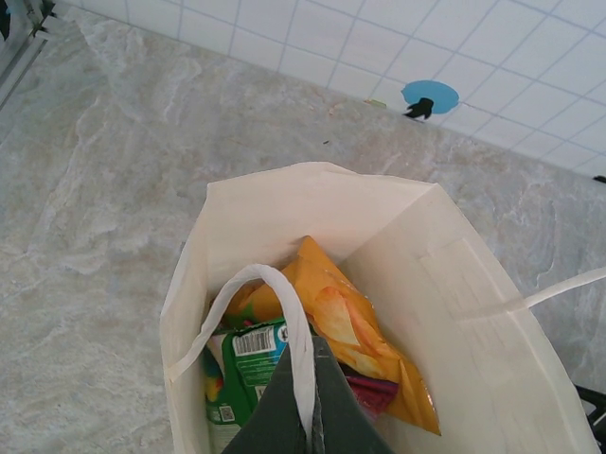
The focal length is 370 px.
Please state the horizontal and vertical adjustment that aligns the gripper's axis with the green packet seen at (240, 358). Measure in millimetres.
left 47 mm, down 136 mm

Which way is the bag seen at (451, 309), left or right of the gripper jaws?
right

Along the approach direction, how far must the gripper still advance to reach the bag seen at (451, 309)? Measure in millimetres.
88 mm

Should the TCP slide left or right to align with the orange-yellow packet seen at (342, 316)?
right

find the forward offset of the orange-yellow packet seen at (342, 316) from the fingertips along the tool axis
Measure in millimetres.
123 mm

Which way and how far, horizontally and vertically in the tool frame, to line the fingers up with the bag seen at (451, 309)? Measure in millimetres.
right 79 mm, down 58 mm

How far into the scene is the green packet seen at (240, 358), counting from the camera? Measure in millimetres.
271 mm

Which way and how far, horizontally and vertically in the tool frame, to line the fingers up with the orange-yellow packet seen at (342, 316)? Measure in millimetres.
right 25 mm, down 92 mm

